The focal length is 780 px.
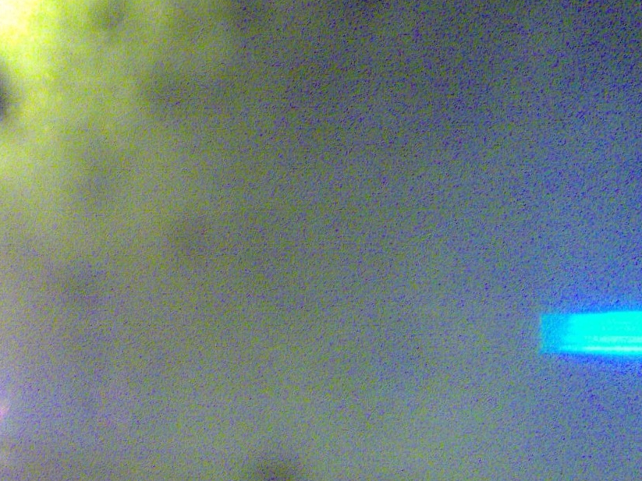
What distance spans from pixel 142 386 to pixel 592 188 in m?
4.55

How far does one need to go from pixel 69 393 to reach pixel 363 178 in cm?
419

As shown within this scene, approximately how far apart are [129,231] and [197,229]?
969 mm

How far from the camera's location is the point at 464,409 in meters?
6.44

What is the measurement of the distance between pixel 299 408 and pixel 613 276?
2734mm

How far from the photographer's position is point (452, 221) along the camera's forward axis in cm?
671

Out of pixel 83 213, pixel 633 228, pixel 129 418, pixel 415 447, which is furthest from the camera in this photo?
pixel 83 213

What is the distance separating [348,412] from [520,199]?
214 centimetres

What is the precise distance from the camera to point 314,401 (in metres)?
7.08

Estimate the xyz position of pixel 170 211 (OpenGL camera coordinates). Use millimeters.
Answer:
(-1571, 310, -8107)

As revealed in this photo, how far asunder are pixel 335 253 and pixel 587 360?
7.22 feet

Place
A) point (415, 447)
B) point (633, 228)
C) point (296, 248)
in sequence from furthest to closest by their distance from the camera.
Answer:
point (296, 248) → point (415, 447) → point (633, 228)

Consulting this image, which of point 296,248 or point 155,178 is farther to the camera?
point 155,178

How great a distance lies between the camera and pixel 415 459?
6.51 m

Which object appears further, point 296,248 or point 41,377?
point 41,377

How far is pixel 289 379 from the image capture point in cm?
719

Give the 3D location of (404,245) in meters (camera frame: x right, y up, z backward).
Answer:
(0.67, -0.05, -6.90)

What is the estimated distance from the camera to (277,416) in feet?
23.8

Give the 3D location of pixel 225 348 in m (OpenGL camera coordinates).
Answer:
(-0.93, -1.02, -7.62)

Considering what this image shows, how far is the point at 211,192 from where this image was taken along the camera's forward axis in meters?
7.86

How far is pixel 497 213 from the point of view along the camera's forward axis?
21.6 feet

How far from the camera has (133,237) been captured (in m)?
8.39

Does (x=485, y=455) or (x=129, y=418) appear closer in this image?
(x=485, y=455)
